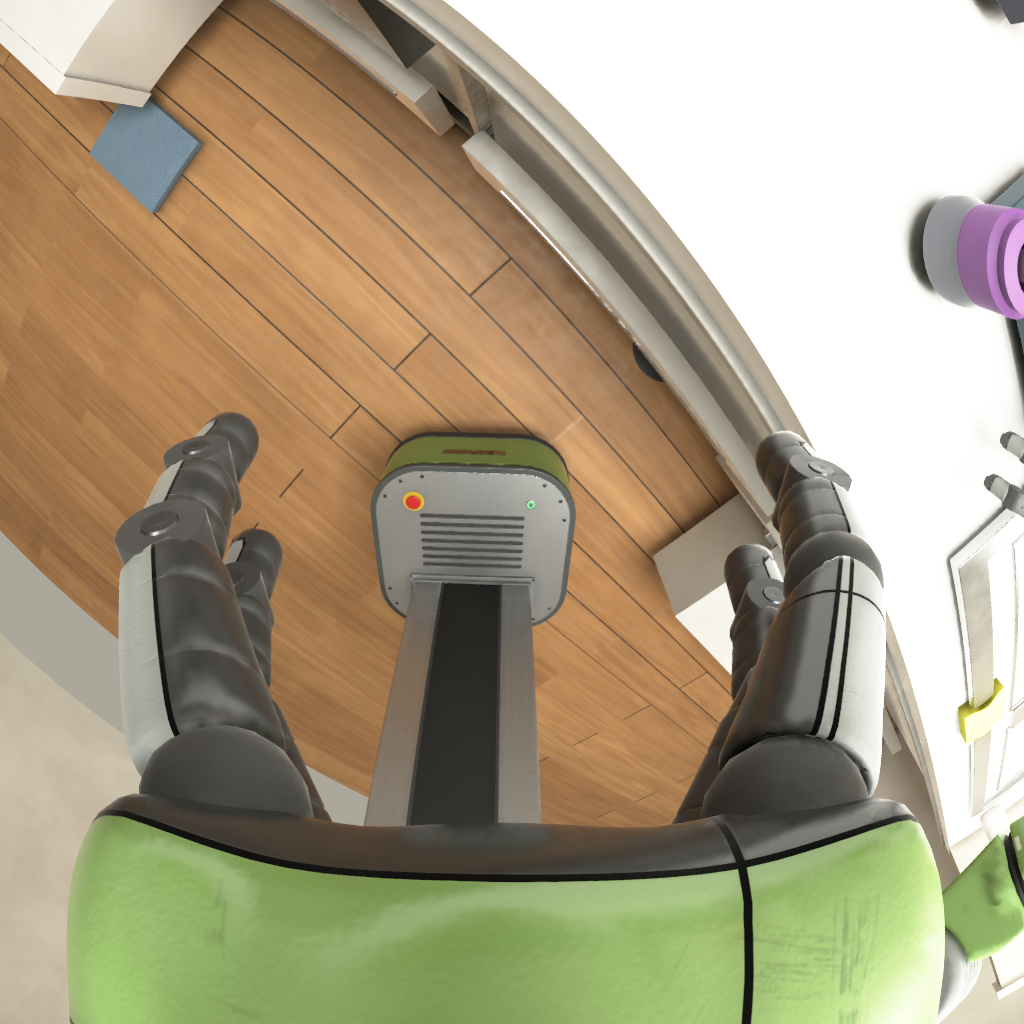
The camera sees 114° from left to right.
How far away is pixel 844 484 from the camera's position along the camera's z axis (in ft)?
0.318

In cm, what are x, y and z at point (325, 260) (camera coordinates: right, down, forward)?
(-43.7, -58.9, 105.5)

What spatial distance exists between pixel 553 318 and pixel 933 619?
38.90 inches

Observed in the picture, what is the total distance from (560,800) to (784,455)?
2.607m

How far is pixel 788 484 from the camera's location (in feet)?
0.344

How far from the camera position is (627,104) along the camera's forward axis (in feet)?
0.683

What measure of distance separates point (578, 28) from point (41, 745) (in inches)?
129.52

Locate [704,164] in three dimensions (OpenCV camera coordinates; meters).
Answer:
(0.105, -0.190, 0.224)

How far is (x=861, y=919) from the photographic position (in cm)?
2.2

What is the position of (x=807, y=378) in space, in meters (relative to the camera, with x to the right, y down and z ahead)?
(0.190, -0.086, 0.287)

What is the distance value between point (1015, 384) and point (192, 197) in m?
1.539

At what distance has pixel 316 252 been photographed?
1.044m

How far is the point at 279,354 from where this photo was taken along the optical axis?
117.0cm

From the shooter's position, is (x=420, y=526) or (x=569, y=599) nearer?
(x=420, y=526)

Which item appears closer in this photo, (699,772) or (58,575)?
(699,772)

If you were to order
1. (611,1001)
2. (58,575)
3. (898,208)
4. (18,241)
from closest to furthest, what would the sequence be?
(611,1001) → (898,208) → (18,241) → (58,575)

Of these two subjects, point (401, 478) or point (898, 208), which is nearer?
point (898, 208)

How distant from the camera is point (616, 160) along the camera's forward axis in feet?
0.742

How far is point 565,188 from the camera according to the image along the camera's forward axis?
0.671 meters

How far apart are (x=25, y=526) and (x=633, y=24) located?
7.972 ft

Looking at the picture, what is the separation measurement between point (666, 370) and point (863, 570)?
30.72 inches

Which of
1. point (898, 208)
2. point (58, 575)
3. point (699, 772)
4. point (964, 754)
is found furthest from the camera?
point (58, 575)

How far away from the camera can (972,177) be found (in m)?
0.199
